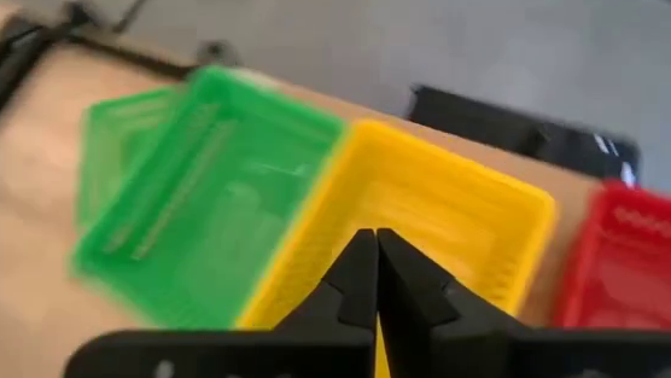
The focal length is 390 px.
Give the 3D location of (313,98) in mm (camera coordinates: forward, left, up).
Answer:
(320, 19, 75)

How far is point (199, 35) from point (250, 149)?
1497 mm

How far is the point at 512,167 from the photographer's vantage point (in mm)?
309

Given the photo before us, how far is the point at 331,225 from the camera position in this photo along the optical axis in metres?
0.224

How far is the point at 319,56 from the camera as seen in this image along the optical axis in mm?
1467

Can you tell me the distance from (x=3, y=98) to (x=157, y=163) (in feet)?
1.561

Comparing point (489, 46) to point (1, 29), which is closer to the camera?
point (1, 29)

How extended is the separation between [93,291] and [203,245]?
26.0 cm

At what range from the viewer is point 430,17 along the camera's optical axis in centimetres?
147.3

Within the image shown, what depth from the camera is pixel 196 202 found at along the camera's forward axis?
0.949 ft

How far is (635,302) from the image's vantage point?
0.250 metres

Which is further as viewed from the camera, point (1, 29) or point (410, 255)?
point (1, 29)

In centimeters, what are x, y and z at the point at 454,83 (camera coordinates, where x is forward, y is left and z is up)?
(136.0, -41.7, 36.9)

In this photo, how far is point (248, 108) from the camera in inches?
11.19

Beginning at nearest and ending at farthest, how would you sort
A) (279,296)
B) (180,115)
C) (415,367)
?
(415,367), (279,296), (180,115)

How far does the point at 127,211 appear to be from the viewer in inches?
10.82

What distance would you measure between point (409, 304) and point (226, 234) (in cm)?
23.3
